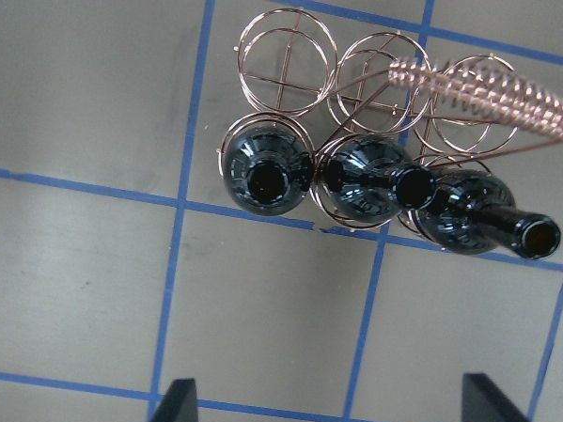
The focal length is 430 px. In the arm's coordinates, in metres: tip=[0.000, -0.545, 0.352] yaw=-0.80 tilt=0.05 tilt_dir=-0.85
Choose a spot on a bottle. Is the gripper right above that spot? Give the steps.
Bottle: pixel (471, 216)
Going straight down, the gripper lands at: (289, 246)
Gap right in the picture: about 0.130 m
Gap up in the picture: about 0.048 m
Picture right, in the arm's axes = (cos(yaw), sin(yaw)) = (cos(-0.80), sin(-0.80)) = (0.697, -0.717)
Picture up, in the arm's axes = (-sin(yaw), cos(yaw)) = (0.717, 0.697)
Move = gap right * picture right + gap up * picture up = 0.130 * (0.697, -0.717) + 0.048 * (0.717, 0.697) = (0.125, -0.060) m
Goal = tip + move = (0.000, -0.545) + (0.125, -0.060) = (0.125, -0.605) m
Length of the move = sqrt(0.125^2 + (-0.060)^2) = 0.139 m
Lined up (within 0.02 m)? 0.139 >= 0.02, so no
